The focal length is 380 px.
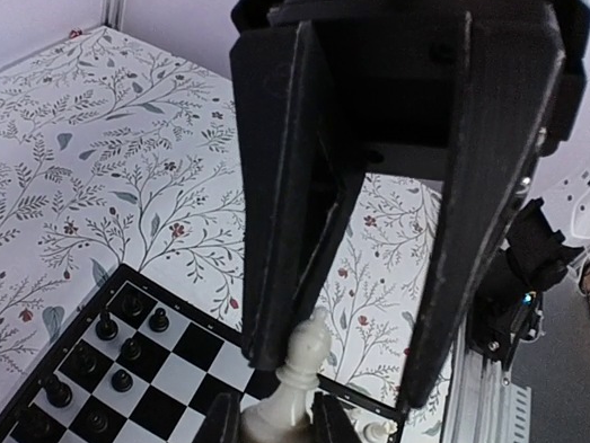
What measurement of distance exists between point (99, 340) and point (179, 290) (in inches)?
3.51

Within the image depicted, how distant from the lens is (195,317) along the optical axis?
29.8 centimetres

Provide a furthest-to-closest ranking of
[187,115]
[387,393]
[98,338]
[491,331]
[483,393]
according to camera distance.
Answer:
[187,115], [491,331], [483,393], [387,393], [98,338]

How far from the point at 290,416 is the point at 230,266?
0.29 meters

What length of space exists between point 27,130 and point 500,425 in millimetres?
633

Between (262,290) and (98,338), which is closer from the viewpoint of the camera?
(262,290)

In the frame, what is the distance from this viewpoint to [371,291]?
403 millimetres

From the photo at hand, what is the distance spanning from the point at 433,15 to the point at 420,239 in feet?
1.45

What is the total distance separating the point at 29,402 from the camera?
203 mm

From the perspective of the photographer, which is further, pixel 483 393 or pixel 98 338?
pixel 483 393

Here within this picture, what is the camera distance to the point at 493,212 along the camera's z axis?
63mm

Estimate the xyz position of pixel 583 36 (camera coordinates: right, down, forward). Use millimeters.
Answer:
(73, -45, 70)

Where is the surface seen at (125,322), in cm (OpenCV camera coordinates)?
(-13.0, 7.9, 27.2)

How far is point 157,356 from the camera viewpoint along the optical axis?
265mm

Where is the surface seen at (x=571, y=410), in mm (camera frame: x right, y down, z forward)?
(372, 252, 382)

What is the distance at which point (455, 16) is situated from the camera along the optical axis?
0.232ft

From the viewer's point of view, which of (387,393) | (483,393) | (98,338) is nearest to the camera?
(98,338)

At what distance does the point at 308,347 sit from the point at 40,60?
606mm

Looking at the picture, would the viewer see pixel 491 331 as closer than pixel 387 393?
No

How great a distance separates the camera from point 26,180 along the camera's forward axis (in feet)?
1.08

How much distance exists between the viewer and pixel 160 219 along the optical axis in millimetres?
366

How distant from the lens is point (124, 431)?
22.0 centimetres

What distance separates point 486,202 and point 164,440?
0.26 meters
